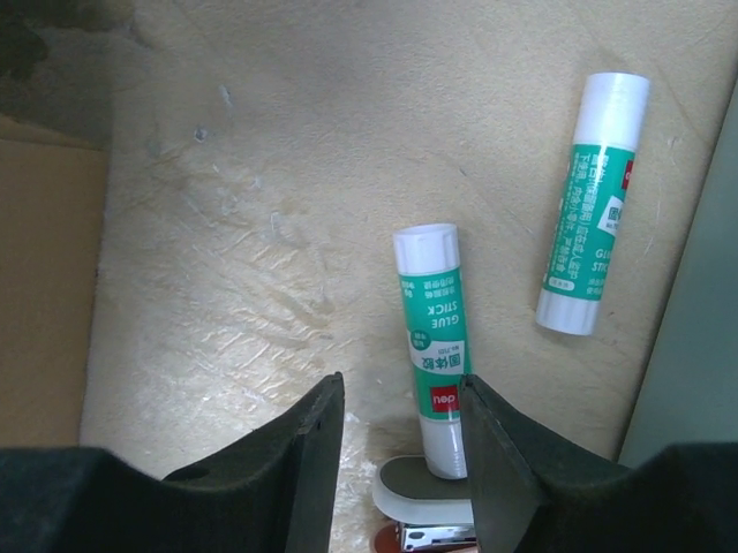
Question: Depth estimate for the green-and-white glue stick near [436, 334], please.
Answer: 150 mm

Question: Depth estimate for pixel [340, 176], please.
Answer: 156 mm

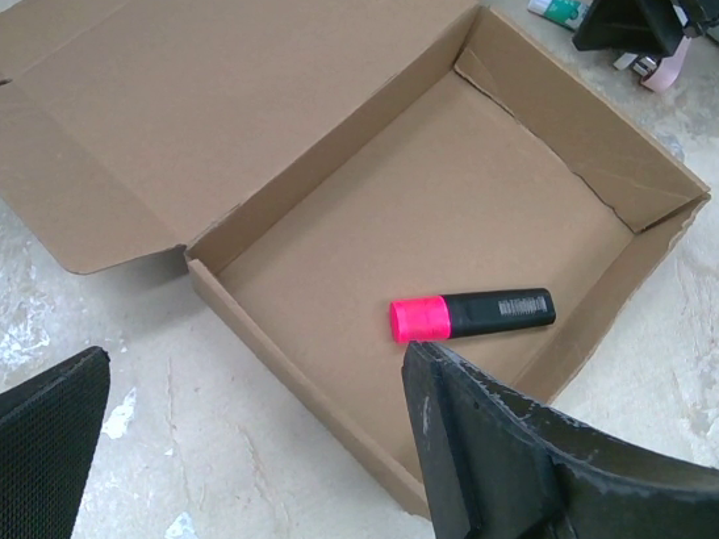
Question: Depth estimate for the pink-capped black highlighter near [472, 314], please.
Answer: 354 mm

Question: Depth estimate for pixel [554, 70], please.
Answer: 377 mm

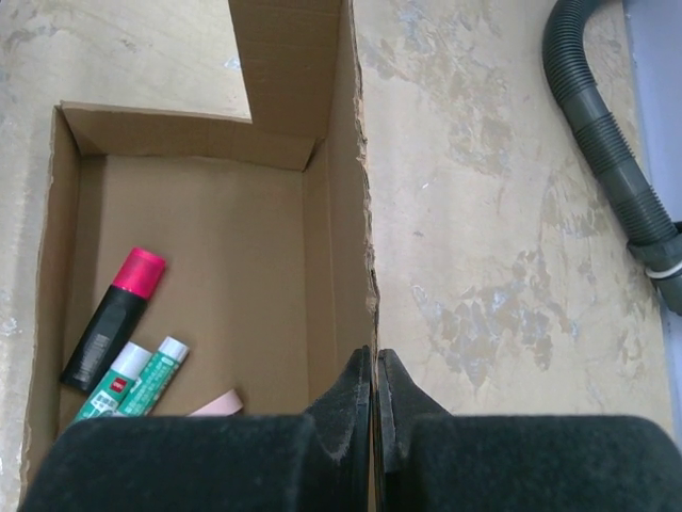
Question: Depth estimate for the dark ribbed hose near [613, 160], please.
Answer: 509 mm

Question: Depth estimate for pixel [100, 195], please.
Answer: 376 mm

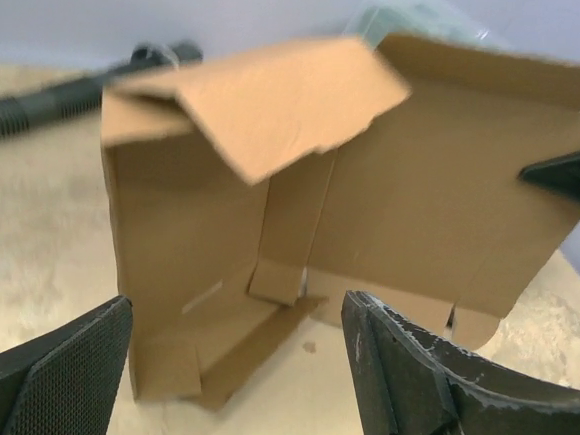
Question: Depth estimate for the paper box near [336, 194], please.
Answer: 451 mm

Question: Depth estimate for pixel [463, 390], please.
Answer: 75 mm

